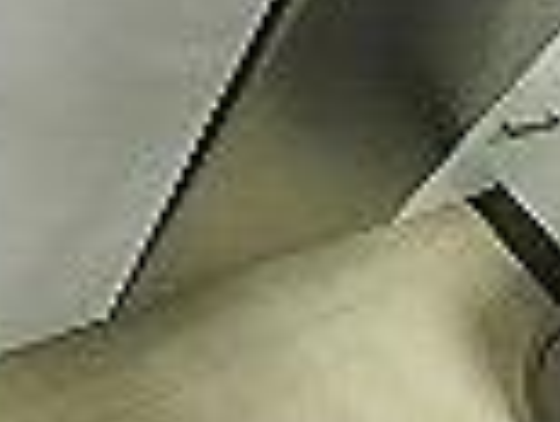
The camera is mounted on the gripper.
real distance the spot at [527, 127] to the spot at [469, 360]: 51.2 centimetres
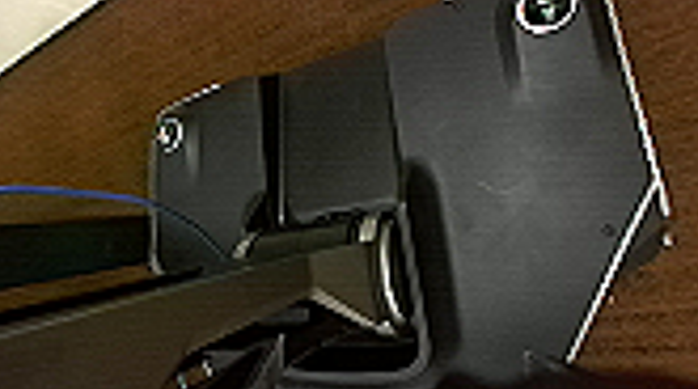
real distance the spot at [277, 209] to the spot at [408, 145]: 20.9 centimetres
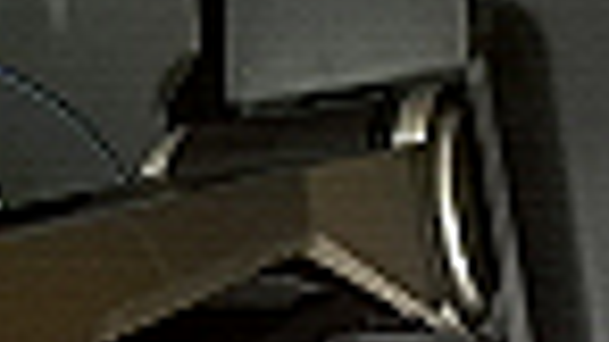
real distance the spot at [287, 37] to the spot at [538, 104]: 18.8 centimetres
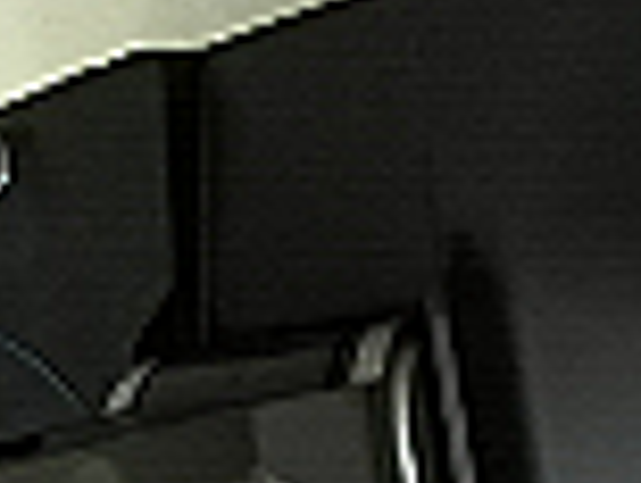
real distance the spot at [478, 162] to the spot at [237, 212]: 19.5 centimetres
